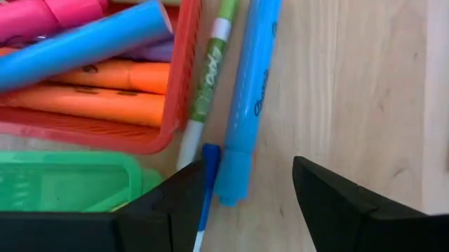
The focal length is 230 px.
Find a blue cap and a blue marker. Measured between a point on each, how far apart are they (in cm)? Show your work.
Blue cap: at (234, 170), depth: about 11.3 cm
Blue marker: at (261, 29), depth: about 11.6 cm
Difference across the image: about 7.3 cm
Depth difference = 11.6 - 11.3 = 0.3 cm
Straight-line distance = sqrt(difference across the image^2 + depth difference^2) = sqrt(7.3^2 + 0.3^2) = 7.3 cm
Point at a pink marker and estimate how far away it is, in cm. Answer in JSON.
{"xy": [33, 18], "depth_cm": 11.4}
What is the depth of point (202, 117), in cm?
12.3
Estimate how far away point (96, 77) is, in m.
0.123
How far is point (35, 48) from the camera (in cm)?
11.0
